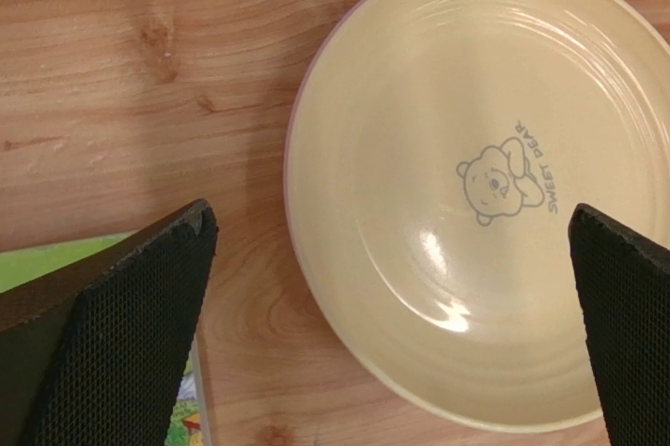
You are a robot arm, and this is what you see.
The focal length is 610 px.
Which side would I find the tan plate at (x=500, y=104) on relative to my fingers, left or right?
Right.

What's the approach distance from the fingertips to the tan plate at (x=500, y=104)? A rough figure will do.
12 cm.

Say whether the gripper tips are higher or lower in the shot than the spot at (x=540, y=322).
Higher.

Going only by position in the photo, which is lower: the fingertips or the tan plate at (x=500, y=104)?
The fingertips.

